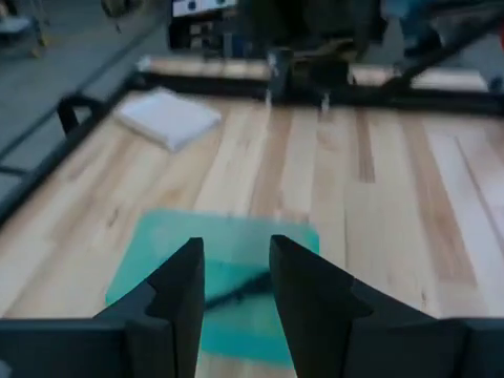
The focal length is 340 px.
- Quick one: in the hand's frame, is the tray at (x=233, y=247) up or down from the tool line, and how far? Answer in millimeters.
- The gripper should go 148 mm down.
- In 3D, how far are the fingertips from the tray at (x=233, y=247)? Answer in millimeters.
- The gap is 308 mm.
